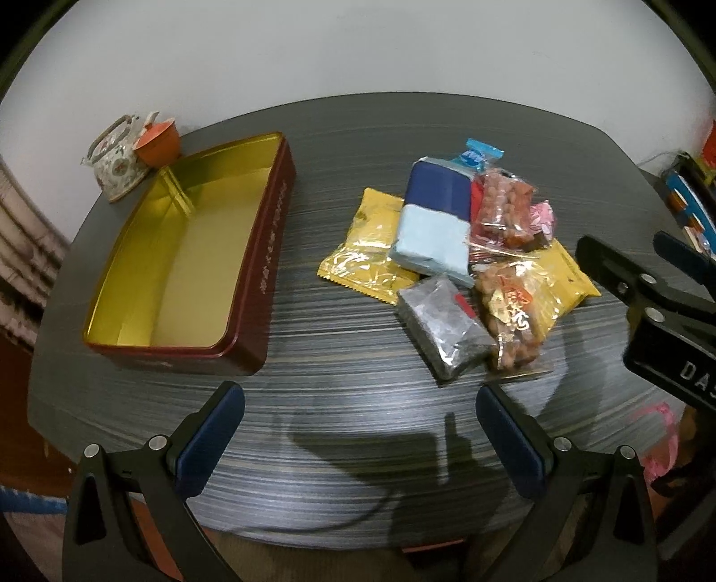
How far from the camera would you say the orange cup located at [156, 141] is (mm)?
Answer:
Approx. 291 mm
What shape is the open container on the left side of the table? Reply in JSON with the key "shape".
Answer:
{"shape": "rectangular with rounded corners"}
Checking: how far is the blue-and-pale-blue pack located at [434, 223] from the orange cup located at [156, 141] (mm)?
Answer:
Approx. 436 mm
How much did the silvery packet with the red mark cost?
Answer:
I can't tell from the photo what it cost.
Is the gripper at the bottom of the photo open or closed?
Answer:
The gripper is open, with its two fingers spread wide apart.
What is the depth value of the open dark red toffee tin located at [251, 286] (mm)?
Answer:
Approx. 166 mm
What's the camera's distance to the blue-and-pale-blue pack located at [434, 223] (mm)?
Answer:
Approx. 187 mm
